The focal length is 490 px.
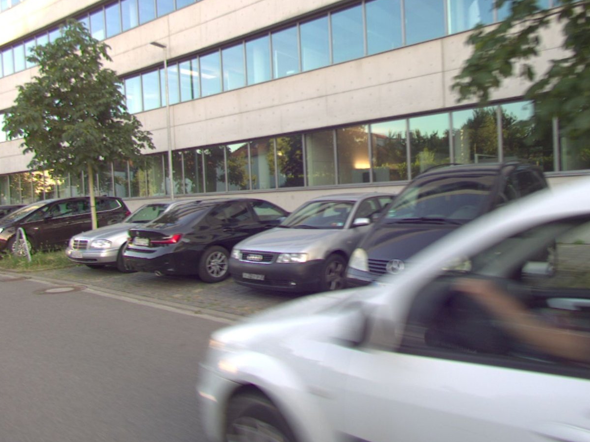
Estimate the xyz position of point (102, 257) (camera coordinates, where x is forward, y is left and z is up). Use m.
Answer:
(9.79, 3.84, -0.69)

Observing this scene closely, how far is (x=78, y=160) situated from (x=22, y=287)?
538cm

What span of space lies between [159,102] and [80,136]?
9173 millimetres

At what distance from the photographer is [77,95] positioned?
12366 mm

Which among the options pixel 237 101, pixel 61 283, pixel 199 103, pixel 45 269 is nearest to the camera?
pixel 61 283

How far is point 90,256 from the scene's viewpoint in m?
9.91

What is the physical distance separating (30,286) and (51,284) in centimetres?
35

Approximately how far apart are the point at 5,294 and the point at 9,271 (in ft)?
11.0

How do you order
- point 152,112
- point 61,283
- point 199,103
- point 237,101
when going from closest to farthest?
point 61,283 → point 237,101 → point 199,103 → point 152,112

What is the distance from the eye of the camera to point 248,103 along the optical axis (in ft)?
54.4

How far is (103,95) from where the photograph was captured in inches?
497

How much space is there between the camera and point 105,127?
13.3 metres

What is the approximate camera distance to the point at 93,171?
40.5 ft

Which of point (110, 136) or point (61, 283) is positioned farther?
point (110, 136)

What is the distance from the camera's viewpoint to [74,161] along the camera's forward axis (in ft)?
41.9

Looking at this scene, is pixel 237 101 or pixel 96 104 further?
pixel 237 101

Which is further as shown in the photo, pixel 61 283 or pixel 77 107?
pixel 77 107

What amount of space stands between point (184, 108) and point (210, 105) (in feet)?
4.91

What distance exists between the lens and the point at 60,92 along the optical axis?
1235 centimetres

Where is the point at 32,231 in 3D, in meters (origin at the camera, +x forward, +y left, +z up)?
(14.13, 7.50, -0.27)

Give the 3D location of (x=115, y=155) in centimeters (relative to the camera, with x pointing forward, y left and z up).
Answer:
(1317, 488, 171)

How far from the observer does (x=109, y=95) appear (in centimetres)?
1230

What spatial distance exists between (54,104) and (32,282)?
5144 mm
